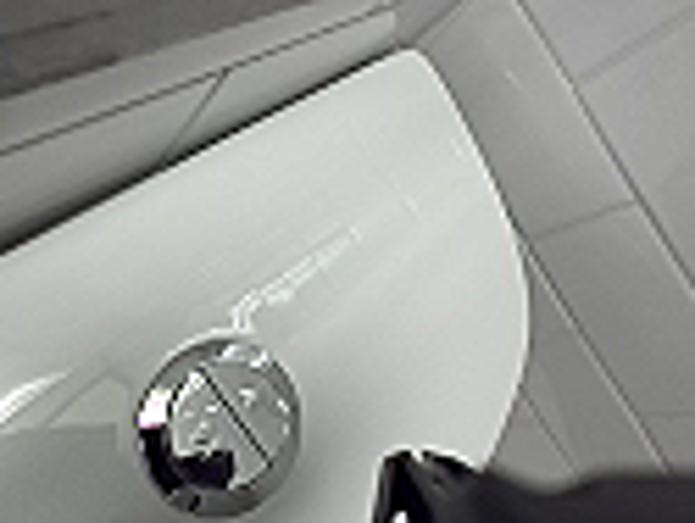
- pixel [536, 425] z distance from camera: 17.1 inches
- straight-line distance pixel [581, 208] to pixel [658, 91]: 3.0 inches
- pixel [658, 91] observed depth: 10.1 inches
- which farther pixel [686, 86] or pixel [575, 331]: pixel [575, 331]
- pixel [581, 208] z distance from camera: 12.3 inches
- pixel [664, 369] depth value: 13.2 inches
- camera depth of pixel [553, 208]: 12.8 inches
